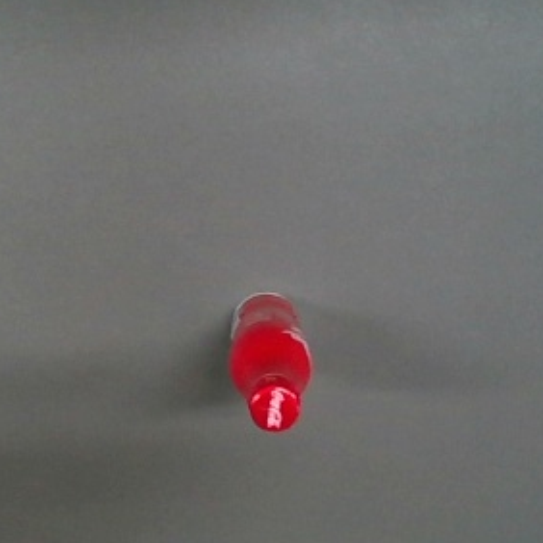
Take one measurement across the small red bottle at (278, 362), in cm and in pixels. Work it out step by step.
Physical size ≈ 5.0 cm
Edges: (230, 362), (310, 362)
Apparent size = 310 - 230 = 80 px
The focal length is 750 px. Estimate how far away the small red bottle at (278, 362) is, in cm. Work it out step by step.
Distance from the camera = focal length * physical size / apparent size = 750 * 5.0 / 80 = 46.9 cm
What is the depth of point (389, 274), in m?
0.570
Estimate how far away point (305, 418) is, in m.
0.598
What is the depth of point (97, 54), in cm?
54.0
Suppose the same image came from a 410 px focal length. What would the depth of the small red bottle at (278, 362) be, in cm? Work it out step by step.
Distance from the camera = focal length * physical size / apparent size = 410 * 5.0 / 80 = 25.6 cm
